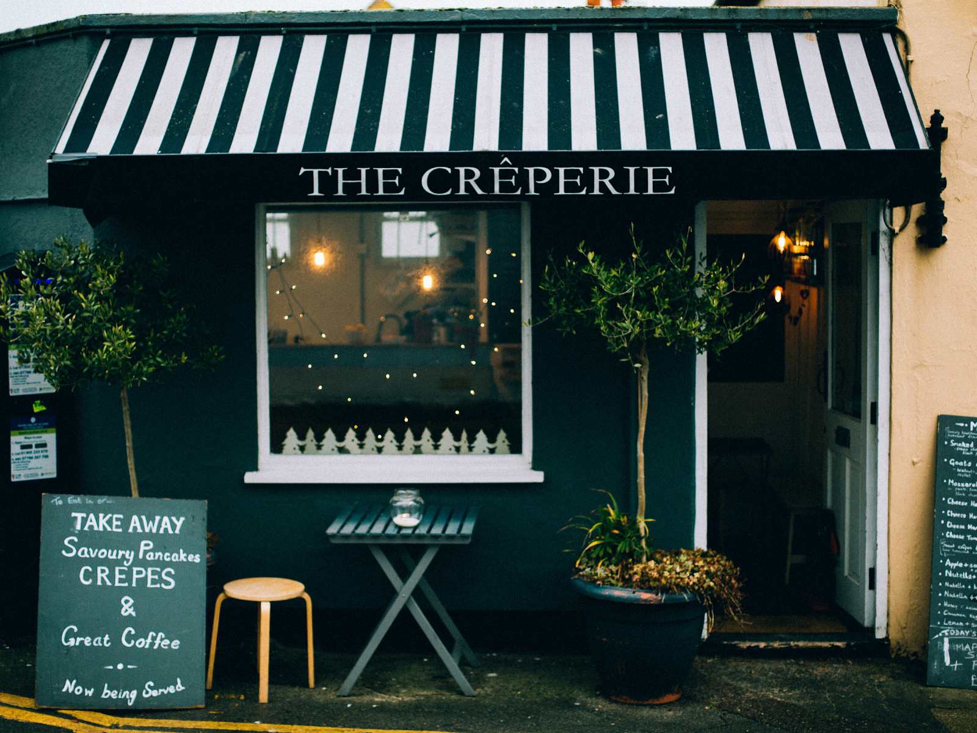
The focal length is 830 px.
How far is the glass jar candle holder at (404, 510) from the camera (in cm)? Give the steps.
Edge pixels: (406, 488), (406, 527)
Actual size ~ 21.7 cm
Size in the image = 527 - 488 = 39 px
Distance from the camera = focal length * actual size / size in the image = 830 * 21.7 / 39 = 461.8 cm
